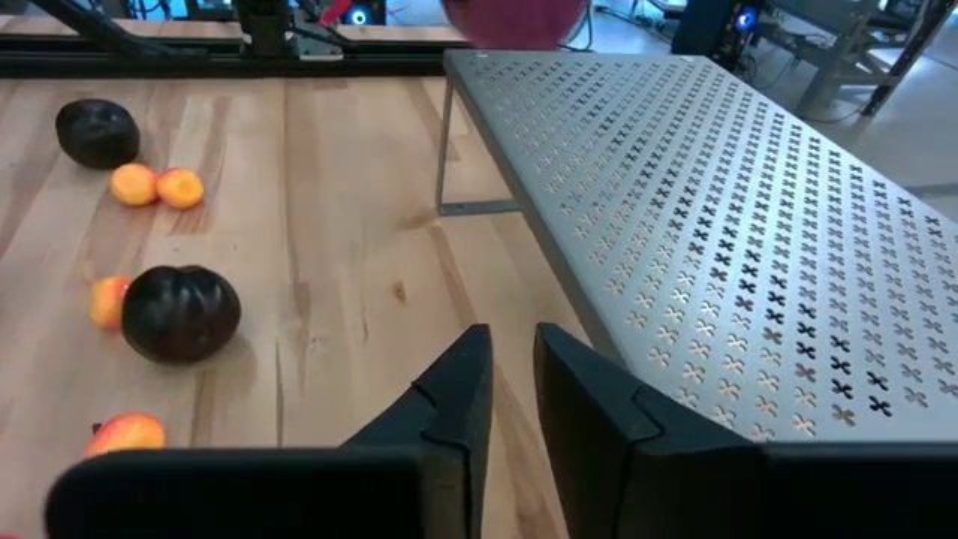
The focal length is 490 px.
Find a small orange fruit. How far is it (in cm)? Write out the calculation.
Location: (177, 184)
Endpoints: (180, 168), (180, 208)
Size in pixels = 208 − 168 = 40 px
True size ≈ 3.2 cm
Depth = focal length × true size / size in pixels = 490 × 3.2 / 40 = 39.2 cm
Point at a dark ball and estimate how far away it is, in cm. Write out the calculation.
Location: (98, 132)
Endpoints: (98, 99), (98, 168)
Size in pixels = 168 − 99 = 69 px
True size ≈ 5.7 cm
Depth = focal length × true size / size in pixels = 490 × 5.7 / 69 = 40.5 cm
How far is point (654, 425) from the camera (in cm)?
6.2
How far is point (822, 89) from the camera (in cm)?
272.5
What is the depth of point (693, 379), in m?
0.156
